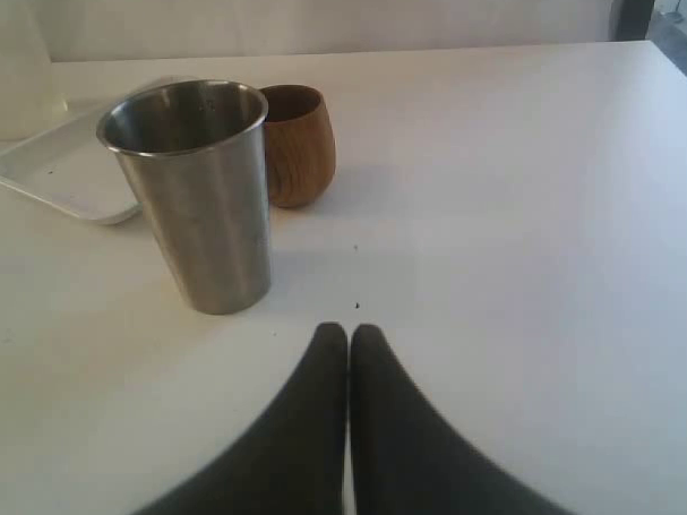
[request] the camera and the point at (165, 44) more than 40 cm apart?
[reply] Yes
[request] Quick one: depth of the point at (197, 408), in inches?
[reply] 11.6 in
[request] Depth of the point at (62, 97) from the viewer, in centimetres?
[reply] 59.9 cm
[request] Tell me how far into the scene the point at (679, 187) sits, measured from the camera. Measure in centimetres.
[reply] 42.0 cm
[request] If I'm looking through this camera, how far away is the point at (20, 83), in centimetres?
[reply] 54.1 cm
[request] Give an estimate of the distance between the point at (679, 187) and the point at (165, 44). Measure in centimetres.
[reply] 62.1 cm
